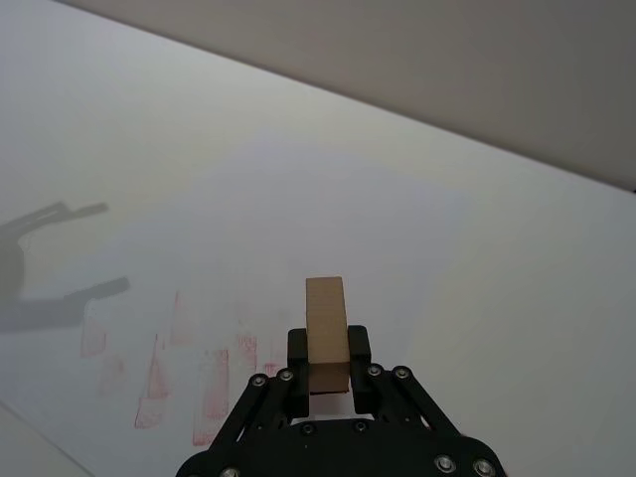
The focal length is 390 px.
Looking through the camera, the point at [232, 173] is about 311 mm away.
From the camera's viewpoint, the closer of the point at [55, 264] and the point at [311, 326] is the point at [311, 326].
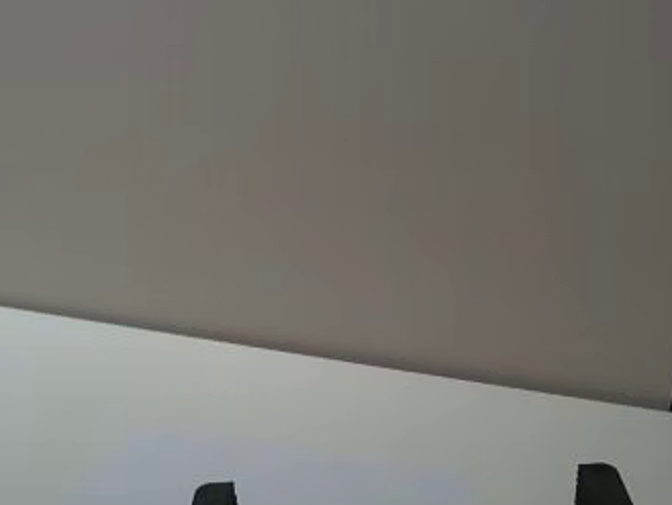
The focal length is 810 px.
Looking through the camera, the point at [164, 54] is about 610 mm away.
From the camera's viewpoint, the closer of the point at [201, 225] and the point at [207, 366] is the point at [207, 366].
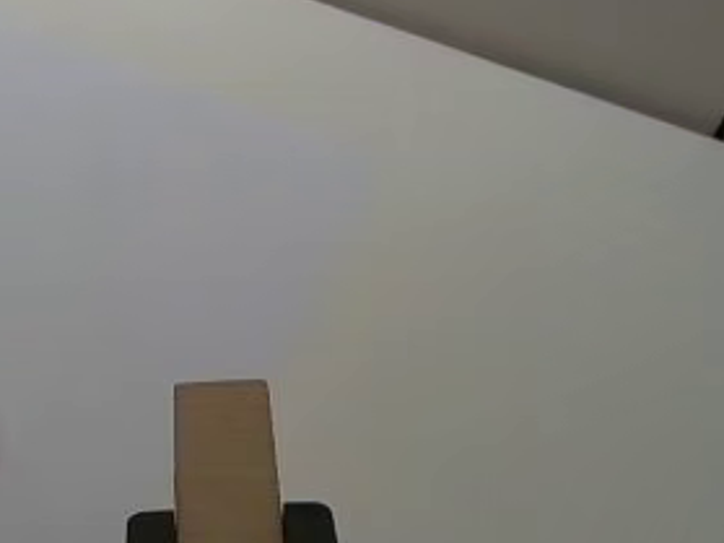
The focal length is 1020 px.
Looking through the camera, the point at [486, 287] is about 341 mm away.
From the camera's viewpoint, the closer of the point at [320, 440] and the point at [250, 250] is the point at [320, 440].
